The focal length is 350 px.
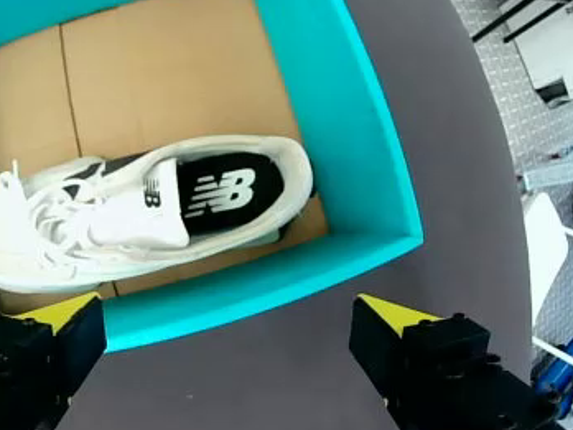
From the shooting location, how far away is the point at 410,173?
1.226ft

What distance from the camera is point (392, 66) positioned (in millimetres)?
373

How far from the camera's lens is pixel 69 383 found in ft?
0.25

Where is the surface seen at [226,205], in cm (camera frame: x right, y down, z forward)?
(-4.7, -0.8, 26.8)

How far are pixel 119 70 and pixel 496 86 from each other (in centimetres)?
179.4

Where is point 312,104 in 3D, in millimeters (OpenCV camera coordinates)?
(24, -94, 289)

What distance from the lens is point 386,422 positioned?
1.193 feet

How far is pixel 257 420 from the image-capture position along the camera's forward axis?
32.2cm

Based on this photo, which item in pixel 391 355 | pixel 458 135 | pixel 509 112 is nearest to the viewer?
pixel 391 355

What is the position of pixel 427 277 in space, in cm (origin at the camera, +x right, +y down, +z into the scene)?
(16.4, 7.4, 37.6)

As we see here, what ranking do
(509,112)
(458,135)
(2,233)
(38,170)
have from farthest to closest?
1. (509,112)
2. (458,135)
3. (38,170)
4. (2,233)

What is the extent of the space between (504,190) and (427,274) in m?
0.18

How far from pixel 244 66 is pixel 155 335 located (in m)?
0.26

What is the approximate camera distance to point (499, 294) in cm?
41.7

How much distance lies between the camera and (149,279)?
0.29 m

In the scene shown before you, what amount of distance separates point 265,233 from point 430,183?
24.7 centimetres

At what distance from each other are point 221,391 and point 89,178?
23.9 centimetres

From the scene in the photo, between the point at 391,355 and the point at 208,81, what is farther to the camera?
the point at 208,81

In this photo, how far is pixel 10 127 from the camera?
9.88 inches

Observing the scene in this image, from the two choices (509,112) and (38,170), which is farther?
(509,112)

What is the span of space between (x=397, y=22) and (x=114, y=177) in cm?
38.4

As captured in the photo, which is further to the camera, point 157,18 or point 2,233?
point 157,18

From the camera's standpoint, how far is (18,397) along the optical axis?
0.05 meters
